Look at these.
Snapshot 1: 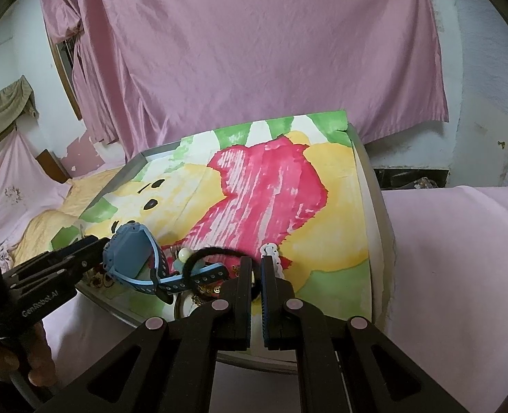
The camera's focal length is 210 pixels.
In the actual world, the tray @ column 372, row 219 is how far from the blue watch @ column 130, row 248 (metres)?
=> 0.197 m
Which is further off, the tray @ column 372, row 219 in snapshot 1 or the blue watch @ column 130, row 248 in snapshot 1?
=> The blue watch, I'd say.
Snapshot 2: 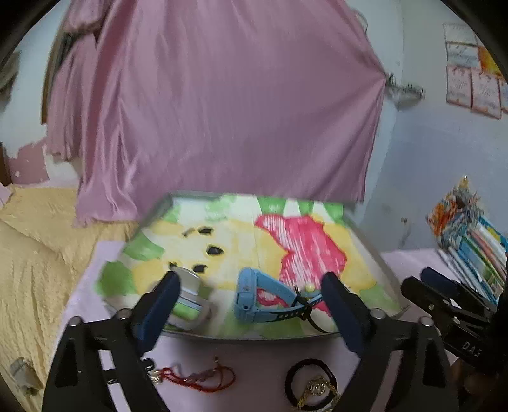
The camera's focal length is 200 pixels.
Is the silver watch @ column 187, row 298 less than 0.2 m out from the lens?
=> yes
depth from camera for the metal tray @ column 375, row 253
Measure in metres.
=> That's 0.269 m.
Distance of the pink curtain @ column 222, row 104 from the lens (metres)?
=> Approximately 0.758 m.
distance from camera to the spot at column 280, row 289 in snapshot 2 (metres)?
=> Approximately 0.195 m.
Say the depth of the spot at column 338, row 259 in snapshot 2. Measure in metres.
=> Around 0.288 m.
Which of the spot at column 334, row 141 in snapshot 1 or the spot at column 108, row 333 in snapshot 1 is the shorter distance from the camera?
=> The nearer one is the spot at column 108, row 333 in snapshot 1.
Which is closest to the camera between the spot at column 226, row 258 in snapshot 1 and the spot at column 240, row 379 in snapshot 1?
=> The spot at column 240, row 379 in snapshot 1 is the nearer one.
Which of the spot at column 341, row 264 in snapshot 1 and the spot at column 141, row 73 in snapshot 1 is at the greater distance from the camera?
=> I think the spot at column 141, row 73 in snapshot 1.
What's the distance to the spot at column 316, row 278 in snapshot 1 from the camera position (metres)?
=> About 0.130 m.
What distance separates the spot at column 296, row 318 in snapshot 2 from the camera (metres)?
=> The depth is 0.189 m.
